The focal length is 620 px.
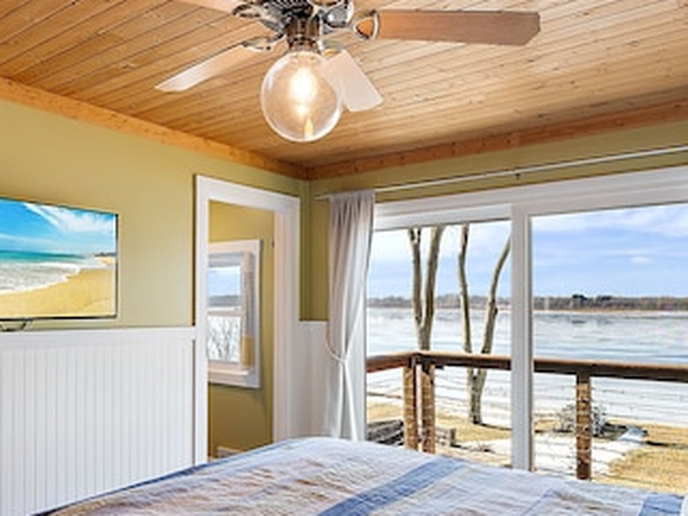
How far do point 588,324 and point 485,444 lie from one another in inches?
40.9

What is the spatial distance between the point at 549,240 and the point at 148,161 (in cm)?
232

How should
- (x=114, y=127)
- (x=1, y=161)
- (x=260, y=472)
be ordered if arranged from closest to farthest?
(x=260, y=472) < (x=1, y=161) < (x=114, y=127)

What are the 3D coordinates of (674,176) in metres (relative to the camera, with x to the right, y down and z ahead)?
(1.64, -0.40, 3.29)

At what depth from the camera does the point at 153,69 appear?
268 centimetres

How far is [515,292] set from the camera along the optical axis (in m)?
3.75

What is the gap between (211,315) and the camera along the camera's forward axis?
5189 mm

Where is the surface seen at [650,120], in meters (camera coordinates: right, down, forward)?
(1.54, -0.68, 3.34)

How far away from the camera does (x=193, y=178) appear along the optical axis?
12.2ft

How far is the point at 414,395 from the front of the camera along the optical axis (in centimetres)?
446

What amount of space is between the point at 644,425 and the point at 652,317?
59 centimetres

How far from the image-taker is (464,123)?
354cm

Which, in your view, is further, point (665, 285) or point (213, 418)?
point (213, 418)

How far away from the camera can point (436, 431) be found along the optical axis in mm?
4401

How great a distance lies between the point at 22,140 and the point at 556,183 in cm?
279

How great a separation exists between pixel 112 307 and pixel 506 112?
89.4 inches

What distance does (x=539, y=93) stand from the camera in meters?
3.08

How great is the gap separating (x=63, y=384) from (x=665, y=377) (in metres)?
3.11

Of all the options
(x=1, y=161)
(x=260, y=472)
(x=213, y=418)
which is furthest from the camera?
(x=213, y=418)

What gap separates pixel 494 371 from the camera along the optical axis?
3972 millimetres

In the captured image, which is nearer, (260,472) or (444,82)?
(260,472)

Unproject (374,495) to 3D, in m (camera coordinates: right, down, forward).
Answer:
(0.09, 0.75, 1.94)

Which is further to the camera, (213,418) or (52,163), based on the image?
(213,418)
